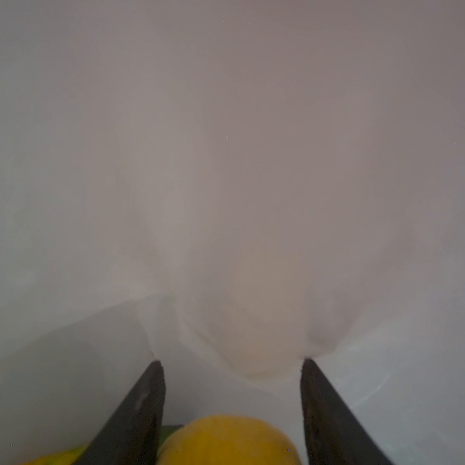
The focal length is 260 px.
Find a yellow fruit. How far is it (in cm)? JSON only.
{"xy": [220, 440], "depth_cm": 7.7}
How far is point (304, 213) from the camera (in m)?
0.235
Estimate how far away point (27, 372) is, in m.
0.171
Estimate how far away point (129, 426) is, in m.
0.066
